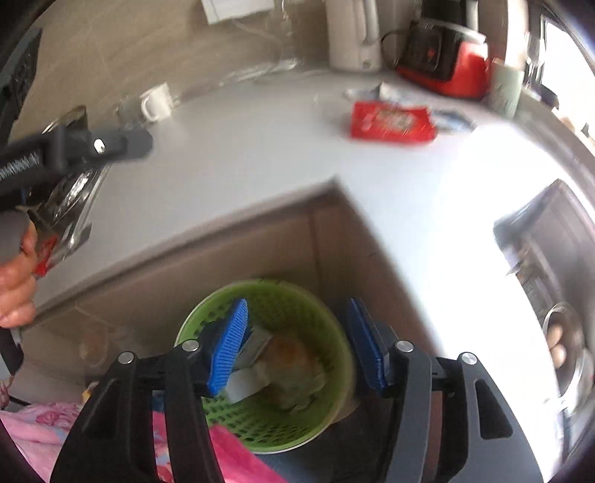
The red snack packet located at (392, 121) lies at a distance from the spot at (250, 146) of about 19.8 centimetres.
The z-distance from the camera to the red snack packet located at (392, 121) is 25.5 centimetres.
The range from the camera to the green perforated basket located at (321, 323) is 33.4 centimetres.
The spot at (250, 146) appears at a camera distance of 29.4 centimetres.
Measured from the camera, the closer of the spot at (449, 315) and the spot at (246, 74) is the spot at (449, 315).
